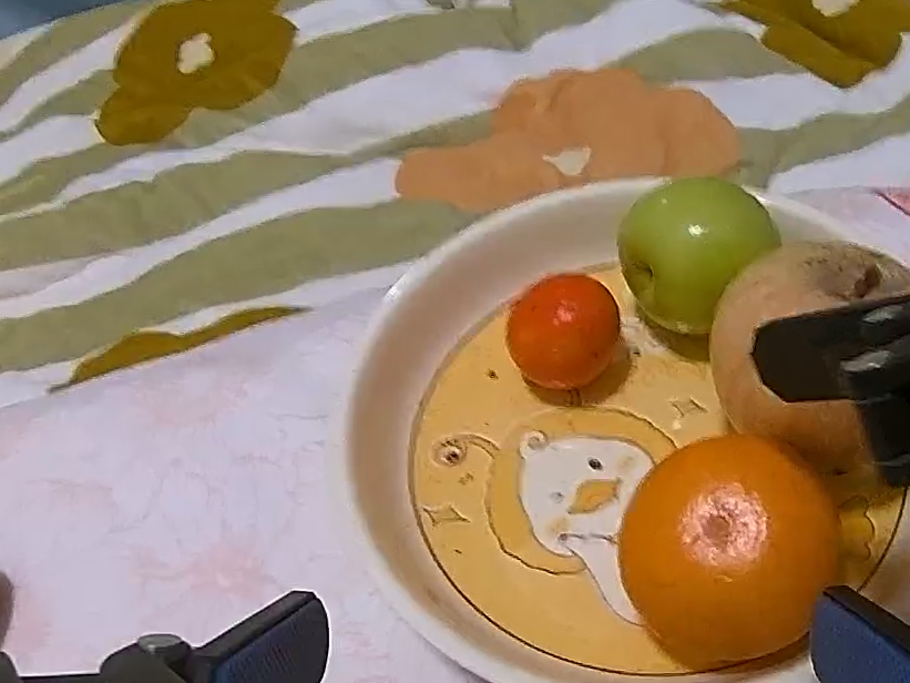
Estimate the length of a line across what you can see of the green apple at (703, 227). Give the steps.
Real size ≈ 5.2 cm
Edges: (640, 305), (737, 186)
Size in the image = √((737 − 640)² + (305 − 186)²) = 154 px
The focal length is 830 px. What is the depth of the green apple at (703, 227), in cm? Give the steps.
Depth = focal length × real size ÷ size in the image = 830 × 5.2 ÷ 154 = 28.0 cm
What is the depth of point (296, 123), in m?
0.708
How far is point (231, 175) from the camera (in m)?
0.679
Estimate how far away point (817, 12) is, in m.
0.757
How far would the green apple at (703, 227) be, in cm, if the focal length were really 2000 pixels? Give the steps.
Depth = focal length × real size ÷ size in the image = 2000 × 5.2 ÷ 154 = 67.5 cm
